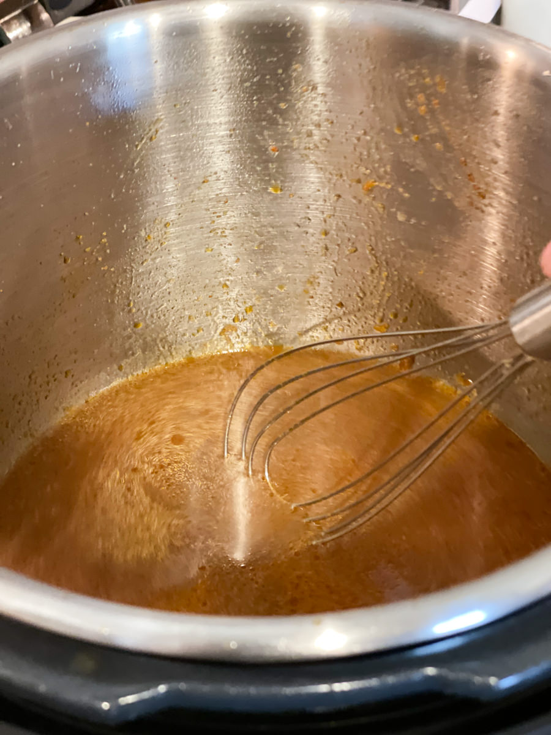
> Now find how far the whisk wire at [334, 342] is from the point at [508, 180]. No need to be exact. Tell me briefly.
Estimated: 8 centimeters.
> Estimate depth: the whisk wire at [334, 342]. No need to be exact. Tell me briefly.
34 centimeters from the camera.
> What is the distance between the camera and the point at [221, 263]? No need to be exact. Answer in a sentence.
I'd say 37 centimeters.
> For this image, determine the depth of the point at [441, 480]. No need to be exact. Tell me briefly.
Looks like 34 centimeters.
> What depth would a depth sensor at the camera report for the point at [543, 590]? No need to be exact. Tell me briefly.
21 centimeters or so.
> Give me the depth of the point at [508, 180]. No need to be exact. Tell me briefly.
About 32 centimeters from the camera.
